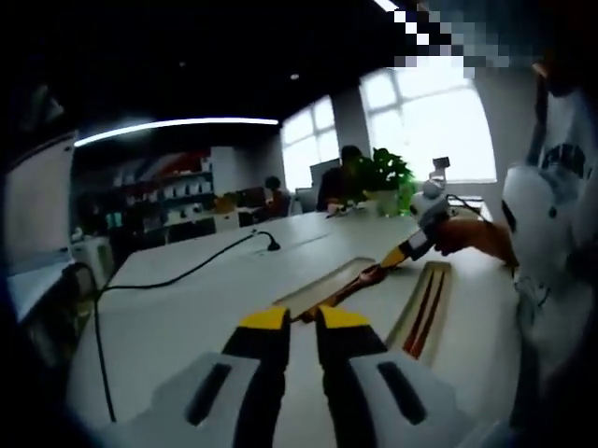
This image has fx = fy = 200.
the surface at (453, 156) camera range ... 1.77m.
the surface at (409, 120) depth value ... 2.11m.
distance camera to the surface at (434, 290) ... 0.23m.
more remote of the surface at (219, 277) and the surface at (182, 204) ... The surface at (182, 204).
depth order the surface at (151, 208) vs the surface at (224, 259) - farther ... The surface at (151, 208).
